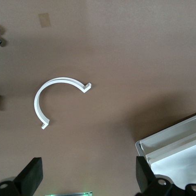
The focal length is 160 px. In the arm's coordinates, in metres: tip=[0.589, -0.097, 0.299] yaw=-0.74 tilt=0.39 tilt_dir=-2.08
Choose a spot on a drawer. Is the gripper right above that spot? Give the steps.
Drawer: pixel (180, 143)
Spot straight below the gripper: (85, 73)
Gap right in the picture: about 0.266 m
Gap up in the picture: about -0.198 m
Picture right, in the arm's axes = (cos(yaw), sin(yaw)) = (cos(-0.74), sin(-0.74)) = (0.738, -0.674)
Picture up, in the arm's axes = (-sin(yaw), cos(yaw)) = (0.674, 0.738)
Move = gap right * picture right + gap up * picture up = 0.266 * (0.738, -0.674) + (-0.198) * (0.674, 0.738) = (0.063, -0.325) m
Target = tip + move = (0.589, -0.097) + (0.063, -0.325) = (0.652, -0.422) m
Distance to move = sqrt(0.063^2 + (-0.325)^2) = 0.331 m
Lined up (within 0.02 m)? 0.331 >= 0.02, so no
